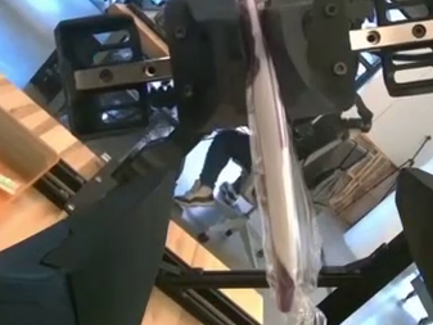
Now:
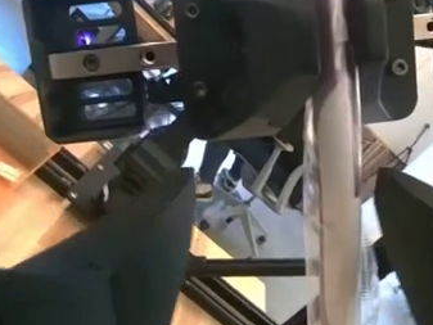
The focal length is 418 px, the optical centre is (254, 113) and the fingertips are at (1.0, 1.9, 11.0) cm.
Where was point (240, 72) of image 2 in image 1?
[213, 76]
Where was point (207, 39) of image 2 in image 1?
[191, 52]
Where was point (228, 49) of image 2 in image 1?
[205, 59]
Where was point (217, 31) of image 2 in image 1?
[198, 46]
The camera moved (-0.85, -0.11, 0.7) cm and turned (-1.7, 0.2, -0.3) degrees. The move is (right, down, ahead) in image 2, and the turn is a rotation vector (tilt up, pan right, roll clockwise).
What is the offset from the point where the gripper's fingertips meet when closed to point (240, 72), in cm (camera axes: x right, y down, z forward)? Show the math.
Same point in image 1: (213, 76)
Lens distortion: small
Without the rotation = (213, 76) rotated by (1.7, -0.2, 0.3) degrees = (212, 63)
Shift in x = 212 − 240 = -28 px
Pixels from centre = 212 − 254 = -42 px
Depth = (focal length × move right − pixels from centre × move ahead) / shift = (418 × (-0.85) − (-42) × 0.7) / (-28) = (-355.3 − (-29.4)) / (-28) = -325.9 / (-28) = 11.6 cm
Right of the camera = (x − centre x) × depth / focal length = (240 − 254) × 11.6 / 418 = -0.4 cm
Down from the camera = (y − centre y) × depth / focal length = (72 − 113) × 11.6 / 418 = -1.1 cm
Offset = (right, down, depth) − fingertips = (-0.4, -1.1, 11.6) − (1.0, 1.9, 11.0) = (-1.4, -3.0, 0.6) cm
Is that point where the fingertips would close? no
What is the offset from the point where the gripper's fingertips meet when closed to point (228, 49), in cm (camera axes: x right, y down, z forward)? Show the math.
Same point in image 1: (205, 59)
Lens distortion: small
Without the rotation = (205, 59) rotated by (1.7, -0.2, 0.3) degrees = (204, 46)
Shift in x = 204 − 228 = -24 px
Pixels from centre = 204 − 254 = -50 px
Depth = (focal length × move right − pixels from centre × move ahead) / shift = (418 × (-0.85) − (-50) × 0.7) / (-24) = (-355.3 − (-35)) / (-24) = -320.3 / (-24) = 13.3 cm
Right of the camera = (x − centre x) × depth / focal length = (228 − 254) × 13.3 / 418 = -0.8 cm
Down from the camera = (y − centre y) × depth / focal length = (49 − 113) × 13.3 / 418 = -2.0 cm
Offset = (right, down, depth) − fingertips = (-0.8, -2.0, 13.3) − (1.0, 1.9, 11.0) = (-1.8, -3.9, 2.3) cm
Is that point where the fingertips would close? no
